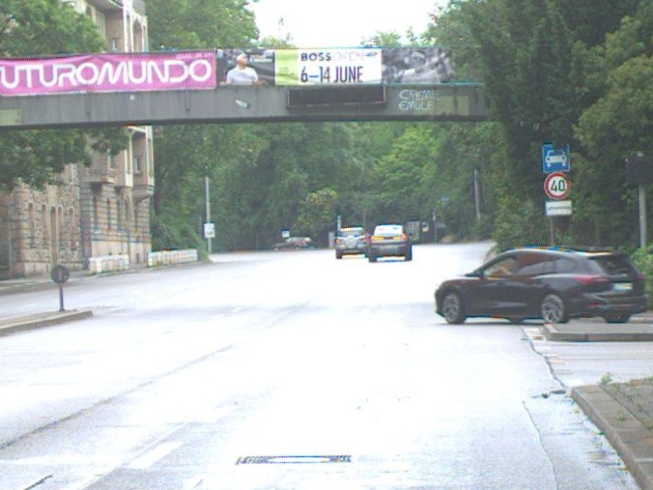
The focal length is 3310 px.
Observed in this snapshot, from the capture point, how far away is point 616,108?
71.1 meters

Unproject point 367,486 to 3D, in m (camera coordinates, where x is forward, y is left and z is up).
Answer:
(20.99, -0.26, -1.53)

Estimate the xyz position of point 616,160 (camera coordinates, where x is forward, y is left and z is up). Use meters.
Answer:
(70.60, -6.19, 1.77)

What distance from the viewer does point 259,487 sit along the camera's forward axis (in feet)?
69.0

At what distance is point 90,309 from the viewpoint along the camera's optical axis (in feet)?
232

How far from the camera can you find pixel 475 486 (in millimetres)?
20804

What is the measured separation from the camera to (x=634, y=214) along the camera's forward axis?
2817 inches

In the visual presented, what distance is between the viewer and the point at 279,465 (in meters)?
22.9

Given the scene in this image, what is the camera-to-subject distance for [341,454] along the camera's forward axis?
24.1 metres

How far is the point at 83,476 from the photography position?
72.8 feet

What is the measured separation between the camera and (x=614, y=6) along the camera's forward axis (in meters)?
72.8
